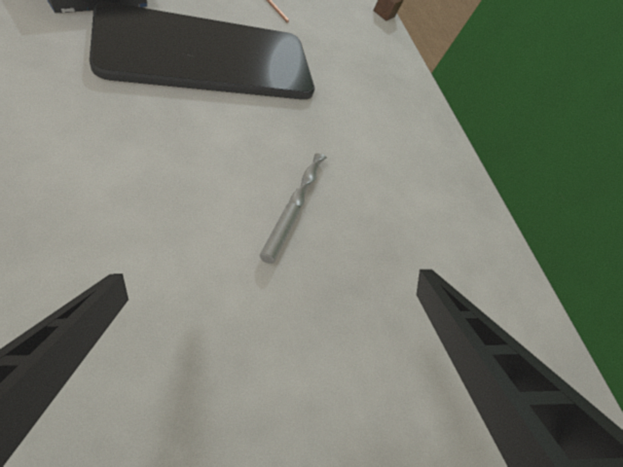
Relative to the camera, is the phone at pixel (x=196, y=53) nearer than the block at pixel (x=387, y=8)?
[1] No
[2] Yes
2

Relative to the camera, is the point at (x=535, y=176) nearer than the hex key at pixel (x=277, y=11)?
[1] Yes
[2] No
2

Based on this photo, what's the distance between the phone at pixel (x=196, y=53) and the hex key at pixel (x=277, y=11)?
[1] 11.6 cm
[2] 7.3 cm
1

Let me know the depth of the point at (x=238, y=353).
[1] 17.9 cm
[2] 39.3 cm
1

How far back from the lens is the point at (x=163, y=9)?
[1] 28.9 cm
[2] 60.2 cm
1

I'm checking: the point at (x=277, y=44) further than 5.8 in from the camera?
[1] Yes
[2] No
1

